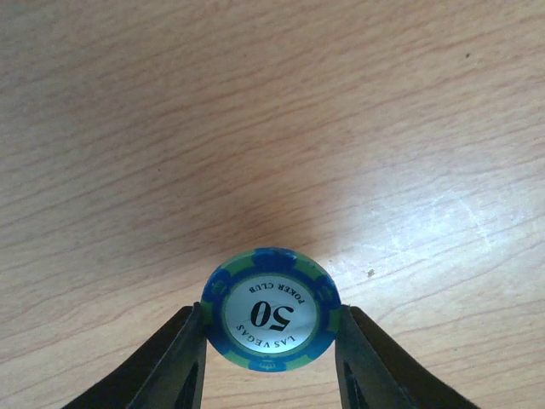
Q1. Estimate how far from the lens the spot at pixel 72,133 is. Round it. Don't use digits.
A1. Eleven centimetres.

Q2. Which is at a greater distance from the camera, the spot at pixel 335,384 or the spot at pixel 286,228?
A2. The spot at pixel 335,384.

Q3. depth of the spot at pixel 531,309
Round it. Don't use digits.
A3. Twelve centimetres.

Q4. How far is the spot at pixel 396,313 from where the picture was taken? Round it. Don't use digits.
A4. Thirteen centimetres.

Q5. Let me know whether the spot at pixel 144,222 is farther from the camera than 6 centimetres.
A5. Yes.

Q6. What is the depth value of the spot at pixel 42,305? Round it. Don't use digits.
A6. Thirteen centimetres.

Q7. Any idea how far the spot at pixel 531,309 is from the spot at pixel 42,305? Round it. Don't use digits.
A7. Nineteen centimetres.

